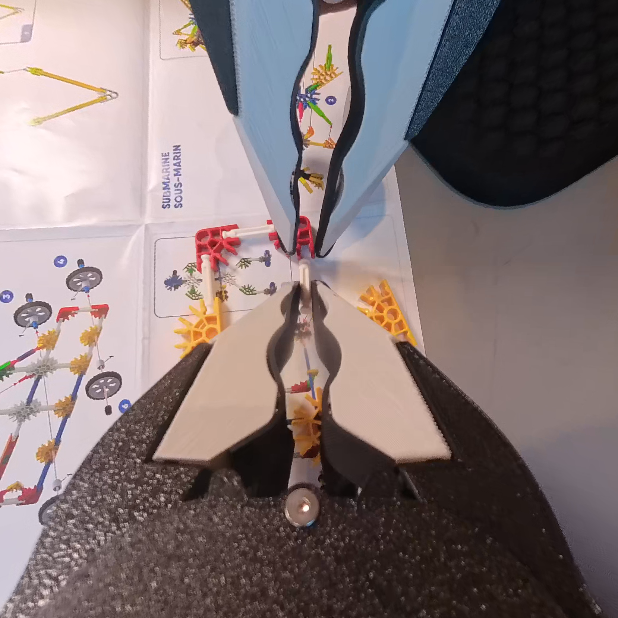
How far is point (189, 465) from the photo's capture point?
0.203ft

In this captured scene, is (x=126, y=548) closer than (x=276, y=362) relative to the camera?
Yes

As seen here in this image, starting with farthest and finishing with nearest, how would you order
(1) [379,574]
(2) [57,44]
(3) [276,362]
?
(2) [57,44], (3) [276,362], (1) [379,574]

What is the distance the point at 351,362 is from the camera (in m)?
0.09

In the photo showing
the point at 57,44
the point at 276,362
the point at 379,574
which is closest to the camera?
the point at 379,574

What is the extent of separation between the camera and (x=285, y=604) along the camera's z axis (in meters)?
0.04

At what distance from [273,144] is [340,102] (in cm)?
10.5

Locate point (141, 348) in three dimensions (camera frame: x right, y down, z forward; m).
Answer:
(-0.087, 0.022, 0.156)

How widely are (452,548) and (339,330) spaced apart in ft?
0.21

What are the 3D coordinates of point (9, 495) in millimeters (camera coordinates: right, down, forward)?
(-140, 88, 139)

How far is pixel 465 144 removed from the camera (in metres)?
0.16

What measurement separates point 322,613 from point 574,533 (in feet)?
0.55

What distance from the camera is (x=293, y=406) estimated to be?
0.489ft

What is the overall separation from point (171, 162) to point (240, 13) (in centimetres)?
10.8

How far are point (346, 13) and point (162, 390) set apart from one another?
25.9cm

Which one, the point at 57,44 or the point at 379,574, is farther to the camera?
the point at 57,44

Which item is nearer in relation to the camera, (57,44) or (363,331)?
(363,331)

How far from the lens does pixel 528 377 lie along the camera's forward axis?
151mm

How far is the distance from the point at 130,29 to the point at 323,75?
0.13 metres

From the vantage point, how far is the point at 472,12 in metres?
0.09

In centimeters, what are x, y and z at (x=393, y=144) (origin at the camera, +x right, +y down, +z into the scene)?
(3.2, -6.2, 11.6)

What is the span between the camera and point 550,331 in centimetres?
15.7

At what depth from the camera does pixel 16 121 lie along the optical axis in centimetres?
18.4
